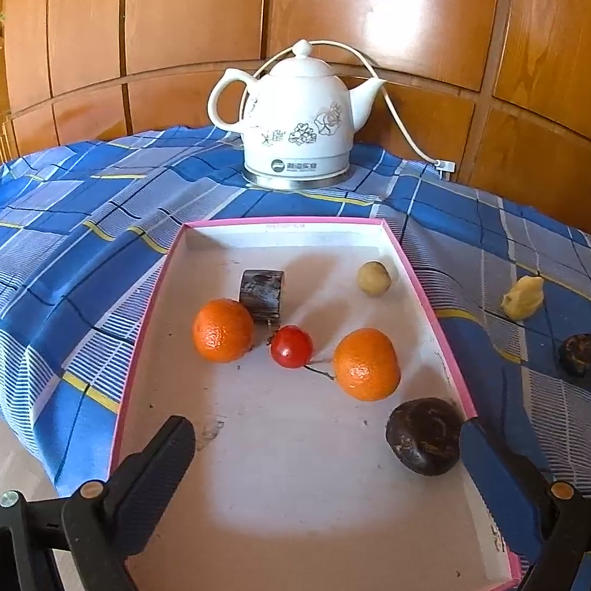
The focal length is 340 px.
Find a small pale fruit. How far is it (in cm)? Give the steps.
Location: (373, 279)
Endpoints: (361, 266), (386, 291)
Size in the image = √((386 - 361)² + (291 - 266)²) = 35 px
Physical size ≈ 2.7 cm
Depth = focal length · physical size / size in the image = 340 · 2.7 / 35 = 26.2 cm
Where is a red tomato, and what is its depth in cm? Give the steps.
Location: (291, 349)
Endpoints: (273, 338), (311, 357)
Size in the image = √((311 - 273)² + (357 - 338)²) = 42 px
Physical size ≈ 2.6 cm
Depth = focal length · physical size / size in the image = 340 · 2.6 / 42 = 21.0 cm
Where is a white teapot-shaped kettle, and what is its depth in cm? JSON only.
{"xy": [301, 122], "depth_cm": 34.2}
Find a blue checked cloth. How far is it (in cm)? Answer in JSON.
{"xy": [43, 272], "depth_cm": 24.5}
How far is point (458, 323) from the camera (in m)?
0.231
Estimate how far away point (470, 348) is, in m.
0.216
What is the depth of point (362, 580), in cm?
12.6
